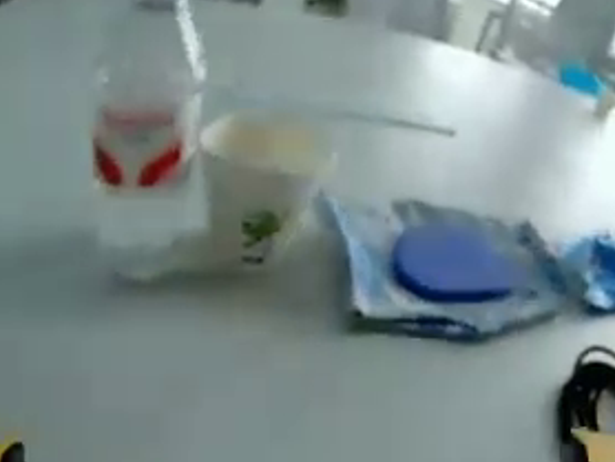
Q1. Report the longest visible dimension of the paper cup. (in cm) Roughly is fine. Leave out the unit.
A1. 9

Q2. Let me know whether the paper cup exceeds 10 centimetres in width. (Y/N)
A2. N

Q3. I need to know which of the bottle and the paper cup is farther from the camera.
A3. paper cup

